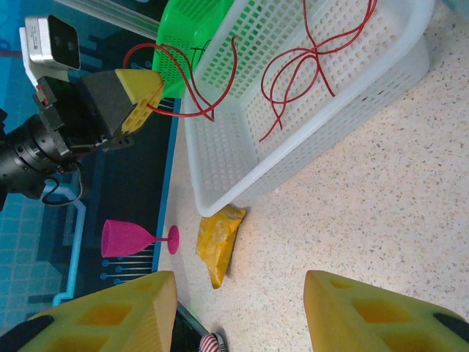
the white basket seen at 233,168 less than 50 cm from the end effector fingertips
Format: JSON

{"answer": true}

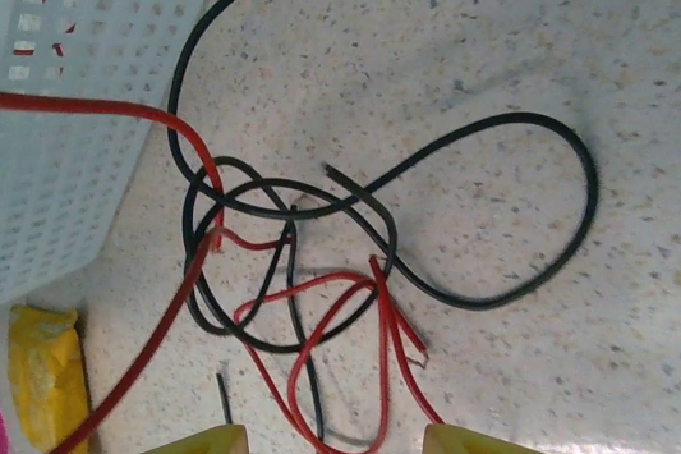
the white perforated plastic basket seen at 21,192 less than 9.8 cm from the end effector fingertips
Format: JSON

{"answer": false}

